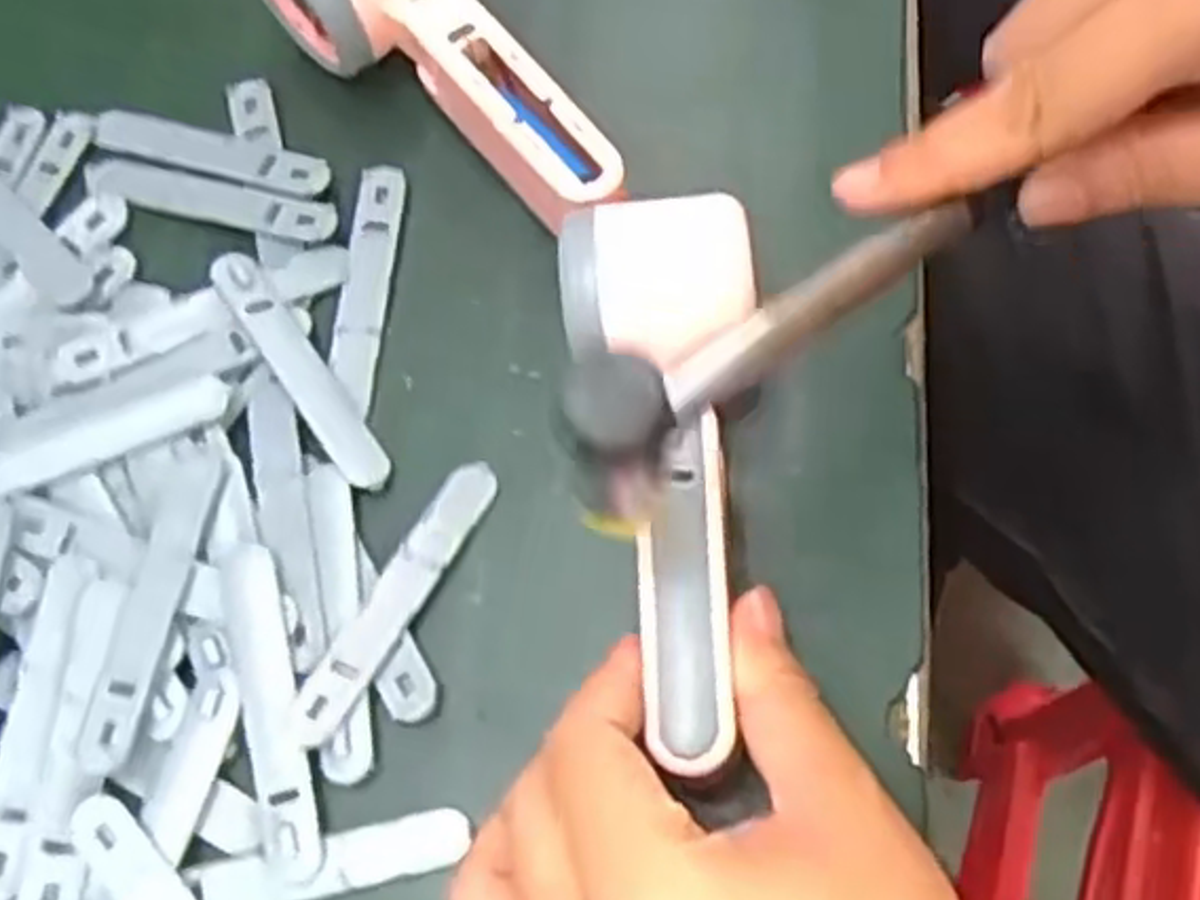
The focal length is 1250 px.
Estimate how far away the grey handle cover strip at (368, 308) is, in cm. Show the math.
Opposite edges: (396, 167), (355, 404)
Real span ≈ 7.8 cm
Span in pixels = √((396 - 355)² + (404 - 167)²) = 241 px
Depth = focal length × real span / span in pixels = 1250 × 7.8 / 241 = 40.5 cm
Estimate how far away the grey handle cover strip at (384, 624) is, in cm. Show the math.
Opposite edges: (487, 465), (299, 739)
Real span ≈ 9.6 cm
Span in pixels = √((487 - 299)² + (739 - 465)²) = 332 px
Depth = focal length × real span / span in pixels = 1250 × 9.6 / 332 = 36.1 cm
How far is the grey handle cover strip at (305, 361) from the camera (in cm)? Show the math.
Opposite edges: (222, 255), (381, 489)
Real span ≈ 8.8 cm
Span in pixels = √((381 - 222)² + (489 - 255)²) = 283 px
Depth = focal length × real span / span in pixels = 1250 × 8.8 / 283 = 38.9 cm
